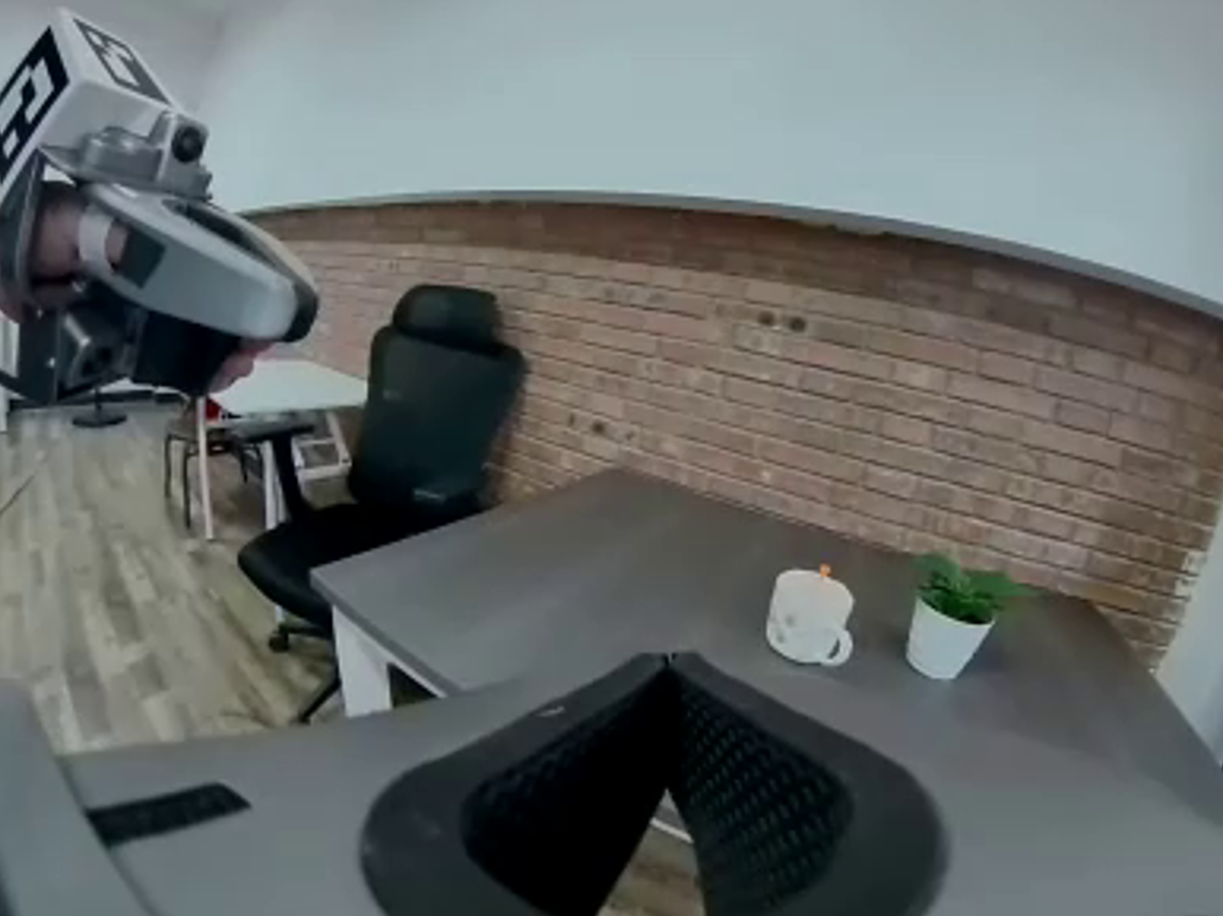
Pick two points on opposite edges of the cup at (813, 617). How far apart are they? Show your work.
True size ≈ 9.8 cm
Edges: (768, 615), (847, 620)
Size in pixels = √((847 − 768)² + (620 − 615)²) = 79 px
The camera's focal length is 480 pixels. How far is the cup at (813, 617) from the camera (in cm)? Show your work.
Distance from the camera = focal length × true size / size in pixels = 480 × 9.8 / 79 = 59.5 cm
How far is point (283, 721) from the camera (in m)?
0.910
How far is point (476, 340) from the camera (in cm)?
130.9
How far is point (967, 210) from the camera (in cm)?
77.9
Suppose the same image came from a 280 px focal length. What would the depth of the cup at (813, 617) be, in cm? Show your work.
Distance from the camera = focal length × true size / size in pixels = 280 × 9.8 / 79 = 34.7 cm
